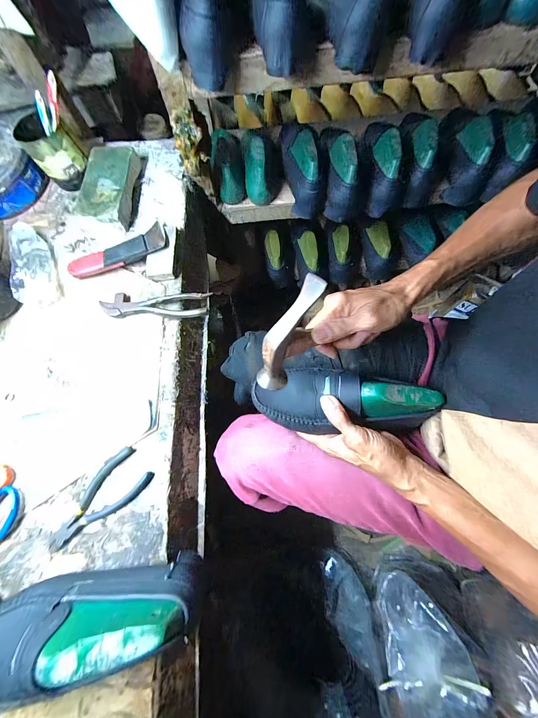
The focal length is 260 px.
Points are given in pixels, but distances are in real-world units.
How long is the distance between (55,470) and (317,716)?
2.408 feet

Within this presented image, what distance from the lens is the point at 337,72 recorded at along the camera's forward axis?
0.404 m

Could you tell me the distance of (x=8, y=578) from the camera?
13.34 inches

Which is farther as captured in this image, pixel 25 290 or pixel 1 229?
pixel 1 229

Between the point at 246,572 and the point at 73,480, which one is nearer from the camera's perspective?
the point at 73,480

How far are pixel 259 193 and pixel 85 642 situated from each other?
74.2 centimetres

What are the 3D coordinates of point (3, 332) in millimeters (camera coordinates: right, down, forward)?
(-469, -47, 461)

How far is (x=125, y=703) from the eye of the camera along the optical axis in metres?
0.287

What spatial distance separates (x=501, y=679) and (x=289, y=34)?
3.500 ft

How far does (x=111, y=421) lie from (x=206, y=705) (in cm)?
71.1

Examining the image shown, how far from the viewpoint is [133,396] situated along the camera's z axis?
1.316 ft

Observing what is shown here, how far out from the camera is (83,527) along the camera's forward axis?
0.349m

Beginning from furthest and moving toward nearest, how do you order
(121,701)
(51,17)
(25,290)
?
(51,17) → (25,290) → (121,701)

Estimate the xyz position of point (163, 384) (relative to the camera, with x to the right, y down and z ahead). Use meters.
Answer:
(-0.164, 0.040, 0.406)

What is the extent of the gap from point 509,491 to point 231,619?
0.776 metres

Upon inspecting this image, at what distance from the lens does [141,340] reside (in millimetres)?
430

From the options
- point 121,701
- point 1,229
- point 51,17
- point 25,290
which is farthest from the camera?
point 51,17

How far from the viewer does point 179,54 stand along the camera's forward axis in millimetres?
387

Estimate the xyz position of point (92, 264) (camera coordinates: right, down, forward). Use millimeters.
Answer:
(-313, -168, 463)

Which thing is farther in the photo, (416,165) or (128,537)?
(416,165)

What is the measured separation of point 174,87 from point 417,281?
0.491 meters

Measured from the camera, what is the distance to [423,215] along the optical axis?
78.5 cm

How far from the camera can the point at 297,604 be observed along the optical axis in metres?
0.704
